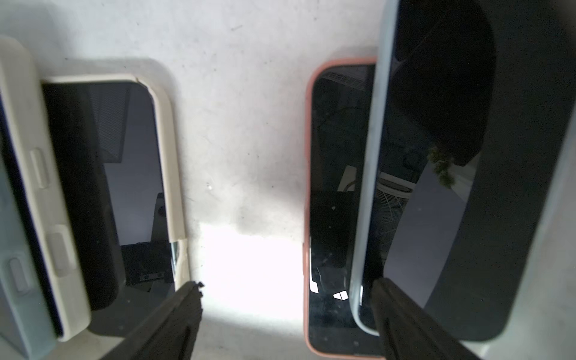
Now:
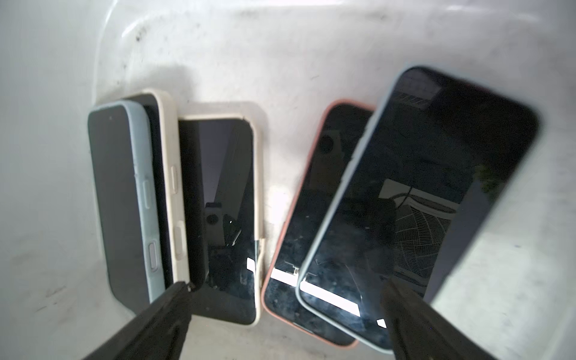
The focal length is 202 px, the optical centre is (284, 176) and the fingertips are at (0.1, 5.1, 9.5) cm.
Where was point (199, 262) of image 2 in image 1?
[105, 274]
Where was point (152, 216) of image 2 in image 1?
[9, 222]
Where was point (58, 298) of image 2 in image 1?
out of view
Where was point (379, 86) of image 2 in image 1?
[318, 43]
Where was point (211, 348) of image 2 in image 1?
out of view
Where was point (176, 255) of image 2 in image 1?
[57, 270]
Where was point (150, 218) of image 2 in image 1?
[6, 224]
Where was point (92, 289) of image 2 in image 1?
out of view
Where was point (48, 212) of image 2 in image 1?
out of view
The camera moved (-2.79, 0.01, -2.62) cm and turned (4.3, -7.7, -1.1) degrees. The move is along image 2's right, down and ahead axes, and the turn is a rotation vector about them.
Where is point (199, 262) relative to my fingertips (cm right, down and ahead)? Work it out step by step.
In image 1: (105, 274)
Lens distortion: small
With the camera's turn undone = (105, 274) rotated by (-4.3, 7.7, 1.1) degrees = (141, 279)
Disparity in x = 141 − 199 = -58 px
Pixels from centre = 141 − 284 = -143 px
Depth = (focal length × move right − pixels from centre × move ahead) / disparity = (202 × (-2.79) − (-143) × (-2.62)) / (-58) = (-563.58 − 374.66) / (-58) = -938.24 / (-58) = 16.2 cm
Right of the camera ≈ -6.8 cm
Down from the camera ≈ 6.4 cm
Offset = (right, down, depth) − fingertips = (-6.8, 6.4, 16.2) − (0.1, 5.1, 9.5) = (-6.9, 1.3, 6.7) cm
Between the fingers? no
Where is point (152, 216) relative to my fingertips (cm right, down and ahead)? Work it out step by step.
In image 1: (9, 222)
Lens distortion: small
With the camera's turn undone = (9, 222) rotated by (-4.3, 7.7, 1.1) degrees = (70, 226)
Disparity in x = 70 − 152 = -82 px
Pixels from centre = 70 − 284 = -214 px
Depth = (focal length × move right − pixels from centre × move ahead) / disparity = (202 × (-2.79) − (-214) × (-2.62)) / (-82) = (-563.58 − 560.68) / (-82) = -1124.26 / (-82) = 13.7 cm
Right of the camera ≈ -9.0 cm
Down from the camera ≈ 2.5 cm
Offset = (right, down, depth) − fingertips = (-9.0, 2.5, 13.7) − (0.1, 5.1, 9.5) = (-9.1, -2.6, 4.2) cm
Between the fingers? no
